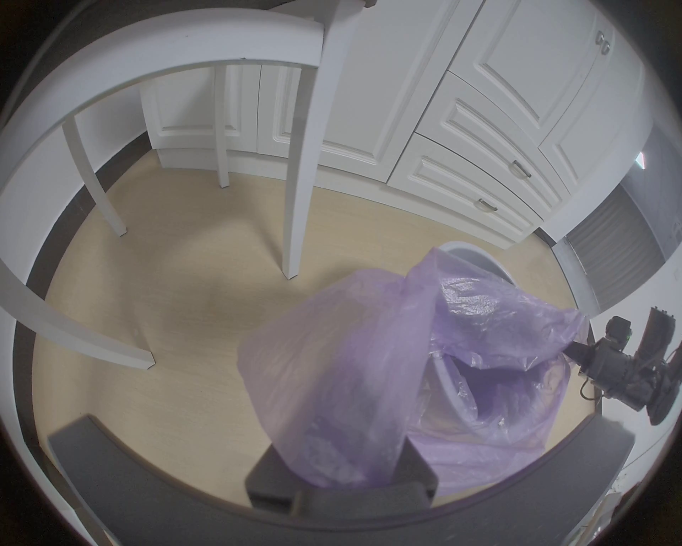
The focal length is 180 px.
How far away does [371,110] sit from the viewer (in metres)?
0.351

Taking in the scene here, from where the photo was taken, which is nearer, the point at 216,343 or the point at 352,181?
the point at 216,343

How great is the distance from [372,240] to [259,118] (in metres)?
0.452

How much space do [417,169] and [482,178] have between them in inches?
9.28

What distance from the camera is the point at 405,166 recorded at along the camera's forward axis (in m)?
0.480

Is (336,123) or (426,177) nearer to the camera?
(336,123)

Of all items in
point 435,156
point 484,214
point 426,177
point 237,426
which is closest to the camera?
point 237,426

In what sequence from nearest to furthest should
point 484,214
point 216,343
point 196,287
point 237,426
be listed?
point 237,426
point 216,343
point 196,287
point 484,214

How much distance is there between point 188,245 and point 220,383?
30.3cm

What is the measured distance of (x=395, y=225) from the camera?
0.574 metres

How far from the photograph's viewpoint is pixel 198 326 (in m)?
0.279

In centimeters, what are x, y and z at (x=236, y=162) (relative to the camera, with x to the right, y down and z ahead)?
(-32.3, -34.7, 47.2)

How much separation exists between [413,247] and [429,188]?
20.7 cm

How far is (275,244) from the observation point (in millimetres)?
412

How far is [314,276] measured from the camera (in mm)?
399

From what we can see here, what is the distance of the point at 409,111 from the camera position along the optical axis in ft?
1.128

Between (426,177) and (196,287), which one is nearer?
(196,287)

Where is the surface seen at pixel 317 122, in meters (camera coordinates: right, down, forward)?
(-0.022, -0.141, 0.141)

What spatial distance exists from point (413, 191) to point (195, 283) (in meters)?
0.650

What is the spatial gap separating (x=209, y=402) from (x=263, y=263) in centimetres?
28.6

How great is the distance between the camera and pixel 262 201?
1.552ft

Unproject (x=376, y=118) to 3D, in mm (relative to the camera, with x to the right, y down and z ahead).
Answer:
(88, -386, 368)

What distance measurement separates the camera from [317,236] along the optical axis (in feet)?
1.512
